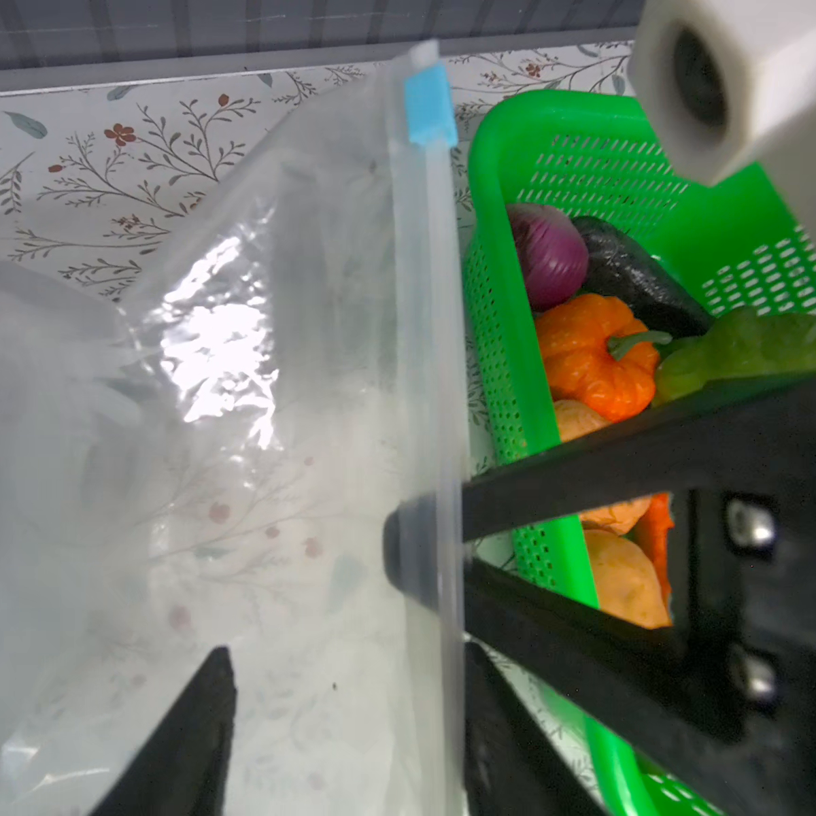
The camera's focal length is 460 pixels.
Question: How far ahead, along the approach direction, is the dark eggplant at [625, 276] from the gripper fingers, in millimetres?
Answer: 260 millimetres

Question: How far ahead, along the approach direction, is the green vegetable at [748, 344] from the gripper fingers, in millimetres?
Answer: 172 millimetres

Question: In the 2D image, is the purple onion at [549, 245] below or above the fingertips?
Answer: above

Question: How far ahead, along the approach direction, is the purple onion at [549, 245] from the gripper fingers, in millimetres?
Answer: 223 millimetres

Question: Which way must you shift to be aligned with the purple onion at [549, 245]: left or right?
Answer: right

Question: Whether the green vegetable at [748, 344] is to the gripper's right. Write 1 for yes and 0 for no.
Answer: 1

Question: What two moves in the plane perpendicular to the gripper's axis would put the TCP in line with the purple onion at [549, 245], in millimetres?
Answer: right 127 millimetres / up 46 millimetres

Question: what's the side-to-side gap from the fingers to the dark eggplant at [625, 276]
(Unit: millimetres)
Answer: right 201 millimetres

